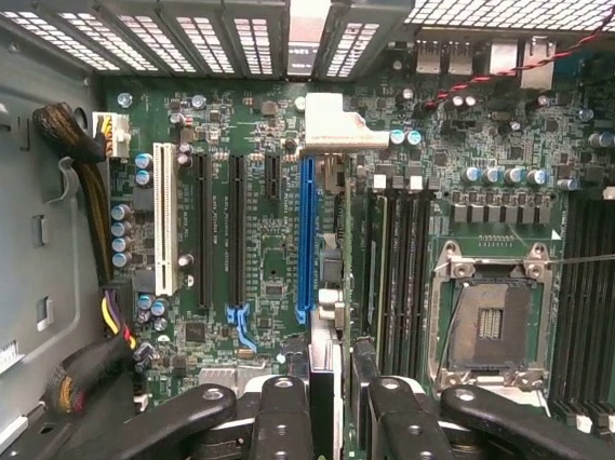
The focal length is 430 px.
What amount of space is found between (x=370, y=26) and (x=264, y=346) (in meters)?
0.188

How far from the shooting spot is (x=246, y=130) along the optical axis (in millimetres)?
246

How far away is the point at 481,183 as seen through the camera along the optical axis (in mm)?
256

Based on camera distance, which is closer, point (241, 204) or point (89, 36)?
point (89, 36)

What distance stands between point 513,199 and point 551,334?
0.091 metres

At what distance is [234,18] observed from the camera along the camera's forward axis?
14.8 cm

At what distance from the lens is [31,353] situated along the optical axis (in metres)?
0.185

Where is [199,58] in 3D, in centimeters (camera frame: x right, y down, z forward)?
(-5.2, -8.2, 20.2)

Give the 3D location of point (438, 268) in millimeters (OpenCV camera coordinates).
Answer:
(79, 23, 259)

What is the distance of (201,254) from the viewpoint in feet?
0.822

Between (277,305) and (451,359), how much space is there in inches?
4.48

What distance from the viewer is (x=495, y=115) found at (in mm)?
250

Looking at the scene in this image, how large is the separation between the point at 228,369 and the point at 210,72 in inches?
6.82

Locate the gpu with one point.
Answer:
(326, 286)

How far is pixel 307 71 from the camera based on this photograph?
22.6 centimetres

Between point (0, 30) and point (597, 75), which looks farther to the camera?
point (597, 75)

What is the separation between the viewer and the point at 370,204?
249 millimetres

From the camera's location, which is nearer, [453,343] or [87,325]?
[87,325]
